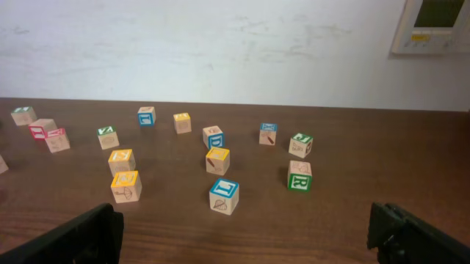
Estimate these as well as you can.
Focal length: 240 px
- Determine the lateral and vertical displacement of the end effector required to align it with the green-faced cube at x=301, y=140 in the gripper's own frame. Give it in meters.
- 0.120 meters to the right, then 0.120 meters down
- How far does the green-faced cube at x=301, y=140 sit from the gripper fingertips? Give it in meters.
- 0.353 meters
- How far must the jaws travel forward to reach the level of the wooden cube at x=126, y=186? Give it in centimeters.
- 18.3 centimeters
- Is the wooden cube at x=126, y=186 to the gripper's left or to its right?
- Left
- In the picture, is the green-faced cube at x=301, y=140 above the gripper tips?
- Yes
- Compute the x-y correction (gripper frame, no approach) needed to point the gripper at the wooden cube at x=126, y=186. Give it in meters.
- 0.142 meters to the left, then 0.127 meters down
